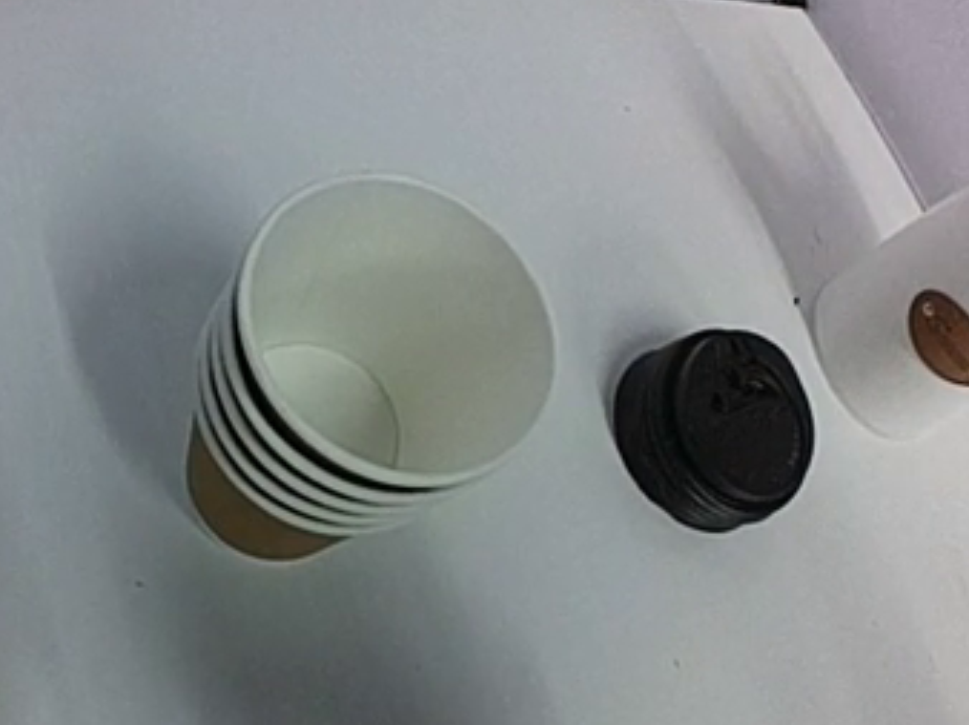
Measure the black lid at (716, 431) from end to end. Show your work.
True size ~ 8.6 cm
Endpoints: (677, 341), (755, 520)
Apparent size = sqrt((755 - 677)**2 + (520 - 341)**2) = 195 px
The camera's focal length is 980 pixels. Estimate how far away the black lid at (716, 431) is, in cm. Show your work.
Distance = focal length * true size / apparent size = 980 * 8.6 / 195 = 43.2 cm
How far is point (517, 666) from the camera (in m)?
0.38
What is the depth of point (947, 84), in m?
0.58
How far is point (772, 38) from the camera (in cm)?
61.1
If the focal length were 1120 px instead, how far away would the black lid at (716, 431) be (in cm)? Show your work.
Distance = focal length * true size / apparent size = 1120 * 8.6 / 195 = 49.4 cm
